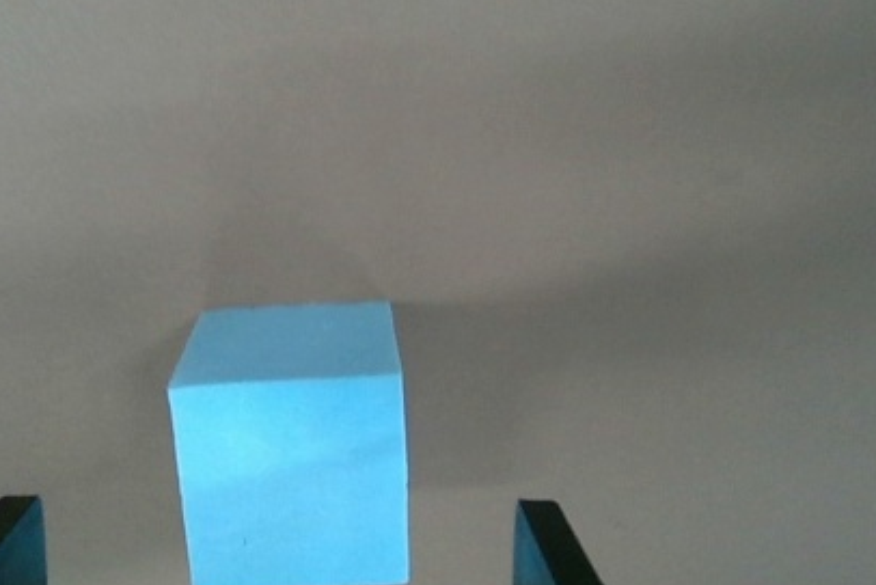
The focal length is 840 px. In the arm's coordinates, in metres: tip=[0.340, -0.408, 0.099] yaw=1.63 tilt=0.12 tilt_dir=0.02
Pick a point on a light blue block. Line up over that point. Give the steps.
Light blue block: at (288, 396)
Going straight down, the gripper lands at: (289, 444)
Error right in the image ≈ 0.000 m
Error up in the image ≈ 0.013 m
Image right, in the arm's axes = (cos(yaw), sin(yaw)) = (cos(1.63), sin(1.63)) = (-0.059, 0.998)
Image up, in the arm's axes = (-sin(yaw), cos(yaw)) = (-0.998, -0.059)
Move = error right · image right + error up · image up = 0.000 · (-0.059, 0.998) + 0.013 · (-0.998, -0.059) = (-0.013, -0.001) m
Target = tip + move = (0.340, -0.408) + (-0.013, -0.001) = (0.327, -0.409) m
Distance to move = √((-0.013)² + (-0.001)²) = 0.013 m
Already lined up (within 0.02 m)? 0.013 < 0.02, so yes
